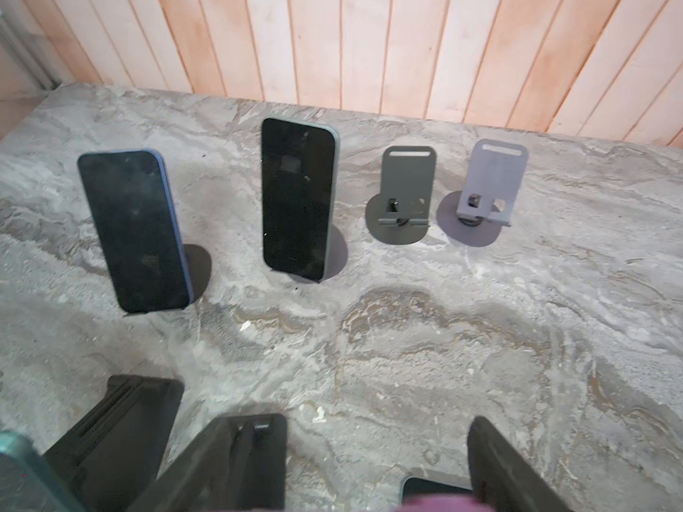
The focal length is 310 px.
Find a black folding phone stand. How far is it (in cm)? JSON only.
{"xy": [398, 209], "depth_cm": 36.2}
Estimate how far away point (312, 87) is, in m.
0.530
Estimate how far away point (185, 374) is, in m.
0.318
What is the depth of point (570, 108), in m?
0.469
